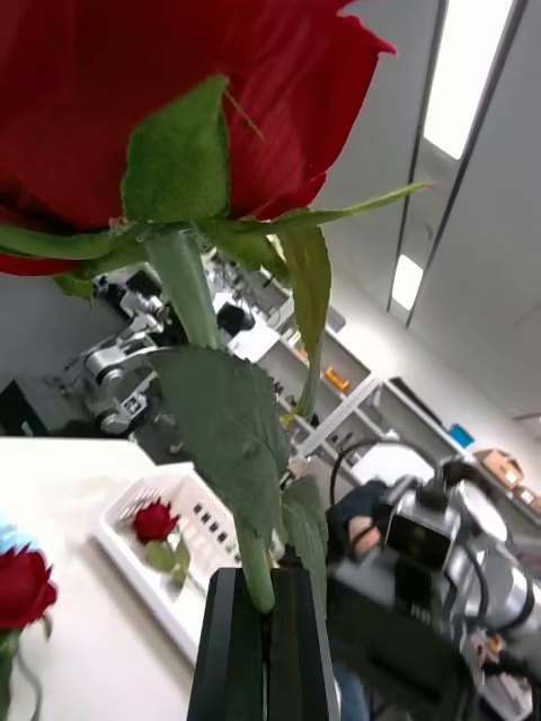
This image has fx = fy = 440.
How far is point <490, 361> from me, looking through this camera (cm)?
487.6 cm
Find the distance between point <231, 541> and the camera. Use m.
0.877 m
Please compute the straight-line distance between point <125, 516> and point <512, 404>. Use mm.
5696 mm
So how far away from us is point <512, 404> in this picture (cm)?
541.1 cm
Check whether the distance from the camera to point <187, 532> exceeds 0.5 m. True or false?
true
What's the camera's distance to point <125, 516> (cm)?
73.9 cm
